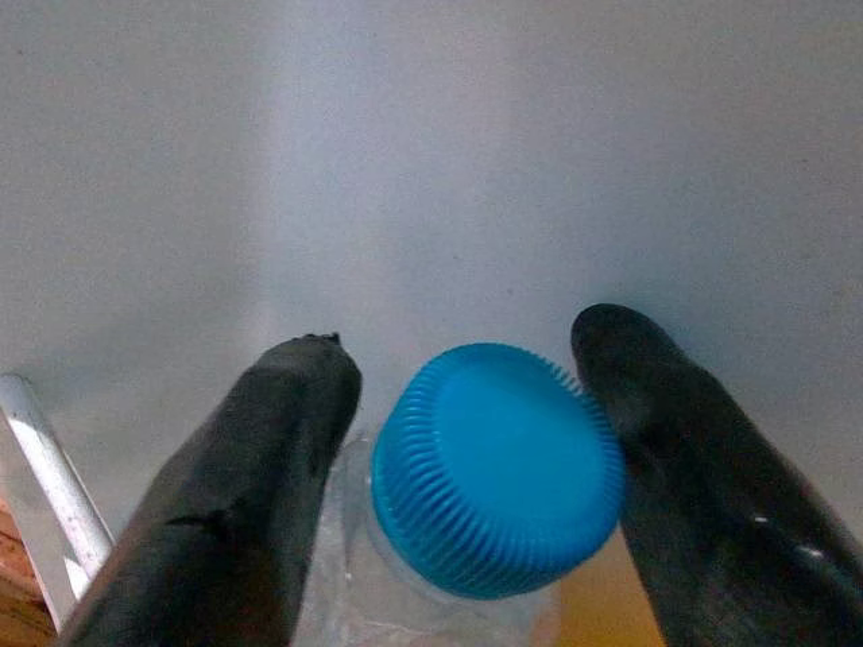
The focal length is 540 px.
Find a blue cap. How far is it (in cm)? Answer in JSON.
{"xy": [496, 465], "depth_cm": 7.2}
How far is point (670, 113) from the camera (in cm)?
8.8
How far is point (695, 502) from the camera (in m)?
0.064
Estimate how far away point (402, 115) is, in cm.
11.0
